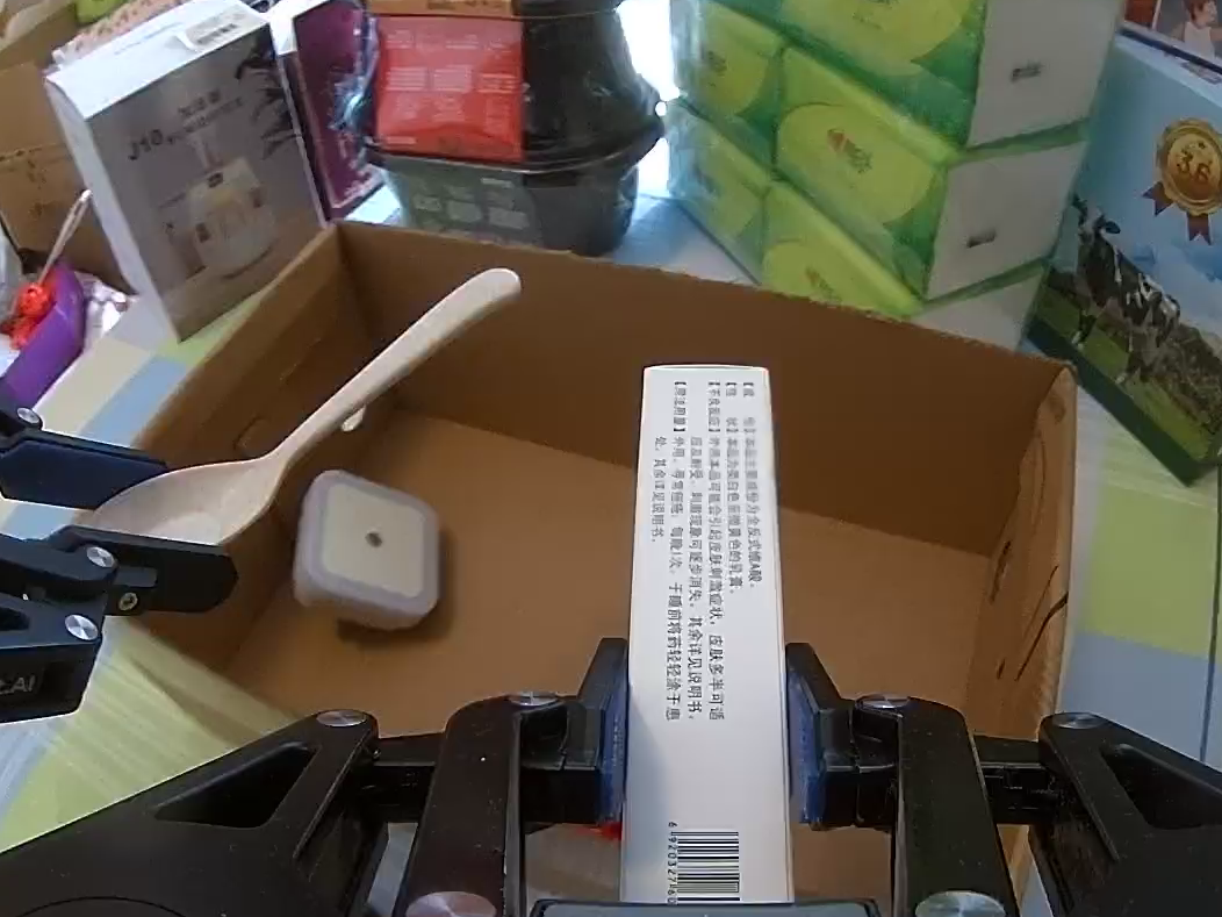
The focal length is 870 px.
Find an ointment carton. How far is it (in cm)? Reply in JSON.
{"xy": [707, 616], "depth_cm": 13.2}
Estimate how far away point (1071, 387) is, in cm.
30.4
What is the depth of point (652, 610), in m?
0.133
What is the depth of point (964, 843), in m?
0.067
